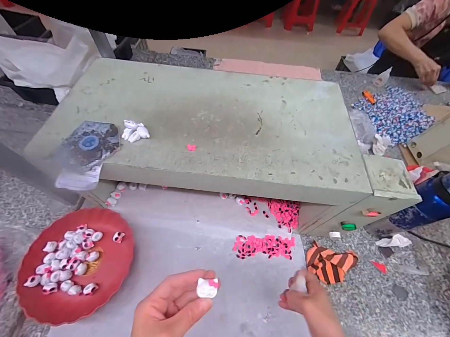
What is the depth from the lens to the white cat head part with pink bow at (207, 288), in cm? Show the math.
Edges: (196, 287), (218, 287)
Physical span across the view ≈ 2.8 cm
Span in pixels = 218 - 196 = 22 px
Focal length ≈ 200 px
Depth = focal length × physical span / span in pixels = 200 × 2.8 / 22 = 25.5 cm
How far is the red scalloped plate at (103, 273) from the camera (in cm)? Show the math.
Edges: (20, 267), (130, 267)
Physical span across the view ≈ 27.2 cm
Span in pixels = 130 - 20 = 110 px
Depth = focal length × physical span / span in pixels = 200 × 27.2 / 110 = 49.5 cm
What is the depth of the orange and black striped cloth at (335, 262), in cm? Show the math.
Edges: (306, 252), (355, 265)
Physical span across the view ≈ 13.5 cm
Span in pixels = √((355 - 306)² + (265 - 252)²) = 51 px
Depth = focal length × physical span / span in pixels = 200 × 13.5 / 51 = 52.9 cm
